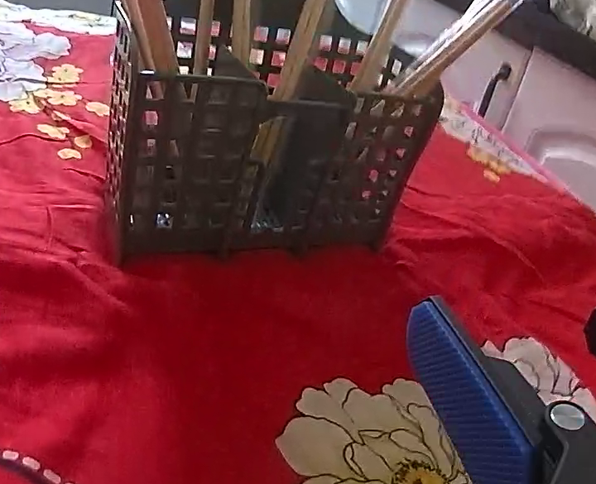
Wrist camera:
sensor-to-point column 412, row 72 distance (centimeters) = 28
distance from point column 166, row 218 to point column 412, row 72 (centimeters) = 16
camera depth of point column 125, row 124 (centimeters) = 21
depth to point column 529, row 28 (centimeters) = 62
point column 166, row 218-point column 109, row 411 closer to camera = point column 109, row 411
